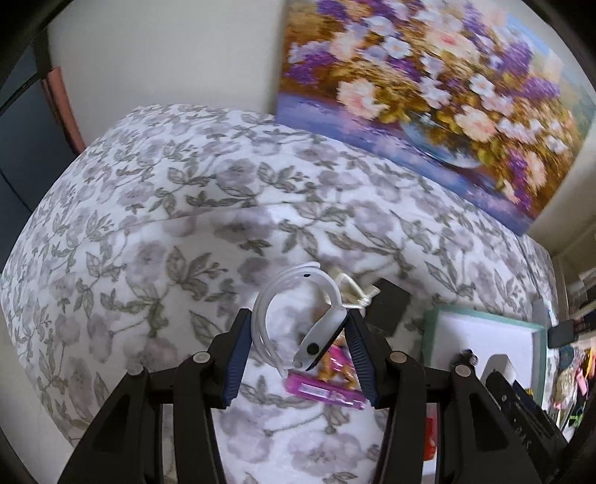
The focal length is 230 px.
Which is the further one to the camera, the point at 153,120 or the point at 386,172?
the point at 153,120

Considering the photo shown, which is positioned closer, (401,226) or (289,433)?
(289,433)

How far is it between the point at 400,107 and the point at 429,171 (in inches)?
5.08

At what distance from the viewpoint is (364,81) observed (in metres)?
0.279

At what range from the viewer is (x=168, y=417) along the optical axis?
0.164 metres

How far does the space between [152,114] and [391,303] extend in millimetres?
667

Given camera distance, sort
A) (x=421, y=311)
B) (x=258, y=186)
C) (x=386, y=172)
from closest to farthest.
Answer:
(x=421, y=311) < (x=258, y=186) < (x=386, y=172)

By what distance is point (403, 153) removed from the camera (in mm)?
348

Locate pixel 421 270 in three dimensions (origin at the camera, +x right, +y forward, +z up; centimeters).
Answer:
(15.8, 26.2, -1.9)

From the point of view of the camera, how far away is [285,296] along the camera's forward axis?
0.787ft

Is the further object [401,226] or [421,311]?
[401,226]

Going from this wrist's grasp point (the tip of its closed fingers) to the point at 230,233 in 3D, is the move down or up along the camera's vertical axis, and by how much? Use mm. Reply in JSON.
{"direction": "up", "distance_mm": 62}

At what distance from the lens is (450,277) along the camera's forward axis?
0.265m

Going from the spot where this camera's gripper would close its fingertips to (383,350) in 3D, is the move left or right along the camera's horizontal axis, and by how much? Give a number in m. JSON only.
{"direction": "right", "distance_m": 0.034}

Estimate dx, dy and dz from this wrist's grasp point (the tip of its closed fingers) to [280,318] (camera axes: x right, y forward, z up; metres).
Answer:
(-0.017, 0.098, -0.029)

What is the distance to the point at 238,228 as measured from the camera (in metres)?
0.275

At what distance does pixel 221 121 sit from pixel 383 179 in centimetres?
33.8

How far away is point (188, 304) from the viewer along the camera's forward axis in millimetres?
225

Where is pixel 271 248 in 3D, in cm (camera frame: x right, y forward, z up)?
(-3.0, 26.5, 0.8)

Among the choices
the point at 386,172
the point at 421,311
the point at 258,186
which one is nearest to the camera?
the point at 421,311

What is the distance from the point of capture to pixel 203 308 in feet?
0.738

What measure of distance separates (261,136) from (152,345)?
37.0cm

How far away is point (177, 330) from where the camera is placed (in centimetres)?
21.0

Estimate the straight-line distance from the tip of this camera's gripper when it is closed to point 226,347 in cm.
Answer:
5.5

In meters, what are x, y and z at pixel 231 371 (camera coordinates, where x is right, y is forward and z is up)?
(-0.024, 0.074, -0.042)

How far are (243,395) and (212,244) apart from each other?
17.3 centimetres

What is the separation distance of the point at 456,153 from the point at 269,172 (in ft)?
1.061
